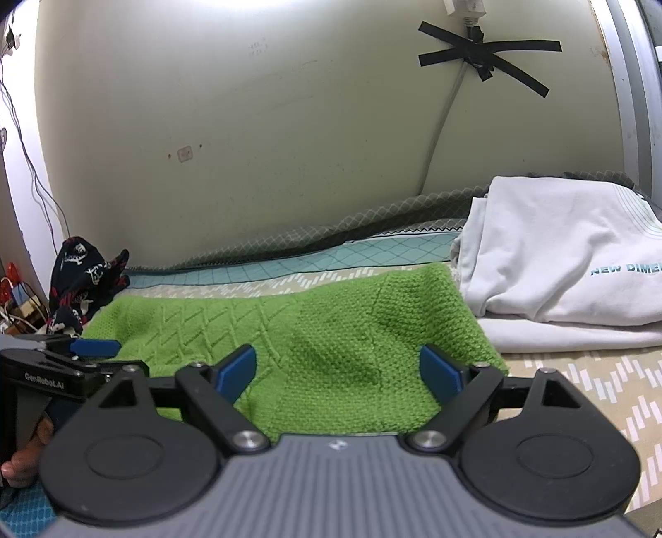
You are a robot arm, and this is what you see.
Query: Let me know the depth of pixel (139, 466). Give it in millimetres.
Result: 41 mm from the camera.
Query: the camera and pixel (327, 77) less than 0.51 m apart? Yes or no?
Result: yes
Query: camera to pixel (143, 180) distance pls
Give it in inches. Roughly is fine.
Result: The camera is 17 in from pixel (143, 180).
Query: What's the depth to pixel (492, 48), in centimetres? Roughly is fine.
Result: Pixel (492, 48) sits about 26 cm away.
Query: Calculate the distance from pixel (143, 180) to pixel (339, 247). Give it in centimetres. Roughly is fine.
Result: About 38 cm apart.
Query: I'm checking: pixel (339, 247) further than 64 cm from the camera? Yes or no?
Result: no
